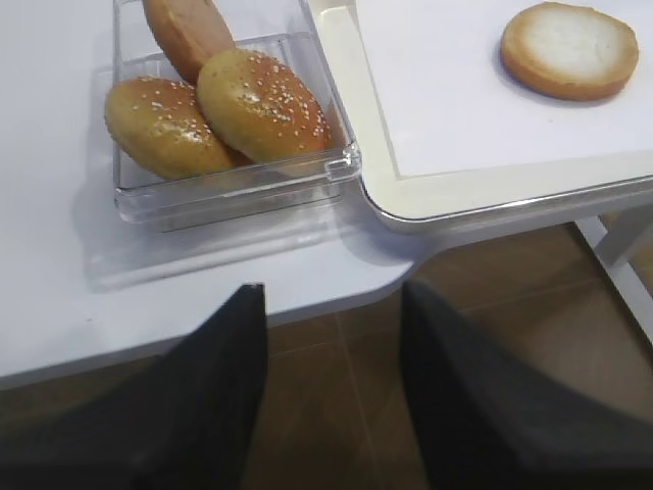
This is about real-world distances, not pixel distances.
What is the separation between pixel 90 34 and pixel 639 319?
1.15 m

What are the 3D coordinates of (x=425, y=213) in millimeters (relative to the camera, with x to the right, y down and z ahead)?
(58, -5, 293)

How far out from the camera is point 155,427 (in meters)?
0.06

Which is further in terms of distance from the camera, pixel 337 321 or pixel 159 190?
pixel 337 321

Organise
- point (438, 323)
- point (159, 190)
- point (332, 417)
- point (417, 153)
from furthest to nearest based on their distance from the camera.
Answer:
1. point (332, 417)
2. point (417, 153)
3. point (159, 190)
4. point (438, 323)

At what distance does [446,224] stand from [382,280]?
0.160 ft

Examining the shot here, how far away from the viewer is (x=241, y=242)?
0.31 metres

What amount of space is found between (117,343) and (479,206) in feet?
0.71

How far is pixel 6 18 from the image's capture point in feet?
1.43

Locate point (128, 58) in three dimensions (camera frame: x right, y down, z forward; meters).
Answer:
(-0.155, -0.127, 0.392)

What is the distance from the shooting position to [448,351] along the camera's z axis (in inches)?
3.31

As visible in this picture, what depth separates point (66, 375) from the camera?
282mm

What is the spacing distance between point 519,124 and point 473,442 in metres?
0.32

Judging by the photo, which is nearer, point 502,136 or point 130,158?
point 130,158

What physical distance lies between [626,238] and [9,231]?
1.14m

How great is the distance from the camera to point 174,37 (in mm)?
297

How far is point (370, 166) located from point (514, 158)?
9.7 cm

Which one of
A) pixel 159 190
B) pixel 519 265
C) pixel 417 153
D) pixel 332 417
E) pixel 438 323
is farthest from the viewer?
pixel 519 265

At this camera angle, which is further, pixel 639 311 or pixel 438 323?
pixel 639 311

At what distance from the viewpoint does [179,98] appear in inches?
11.11

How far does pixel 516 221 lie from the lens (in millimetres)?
300

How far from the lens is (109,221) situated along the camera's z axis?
0.32 meters

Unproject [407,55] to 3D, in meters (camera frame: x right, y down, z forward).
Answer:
(0.062, -0.130, 0.391)
